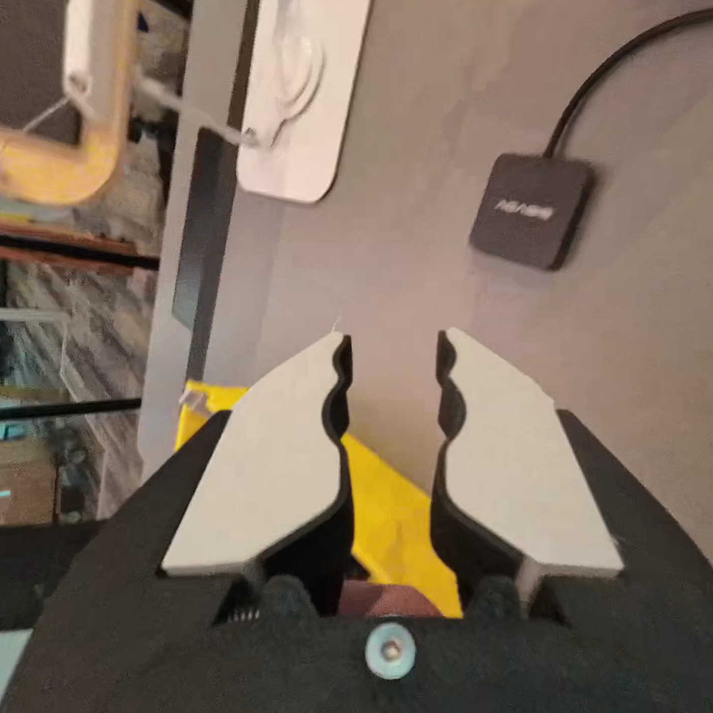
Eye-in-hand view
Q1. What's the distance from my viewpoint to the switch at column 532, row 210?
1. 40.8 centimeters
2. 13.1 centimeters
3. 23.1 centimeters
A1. 3

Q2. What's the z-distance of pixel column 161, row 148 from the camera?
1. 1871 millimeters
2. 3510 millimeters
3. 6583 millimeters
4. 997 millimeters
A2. 1

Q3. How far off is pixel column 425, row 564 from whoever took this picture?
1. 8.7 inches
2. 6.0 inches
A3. 1

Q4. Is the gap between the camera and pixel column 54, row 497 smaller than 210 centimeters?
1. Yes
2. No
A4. 2

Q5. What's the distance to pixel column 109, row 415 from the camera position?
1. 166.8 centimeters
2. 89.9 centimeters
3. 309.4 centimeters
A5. 3

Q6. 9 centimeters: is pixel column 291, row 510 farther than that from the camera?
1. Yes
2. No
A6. 2

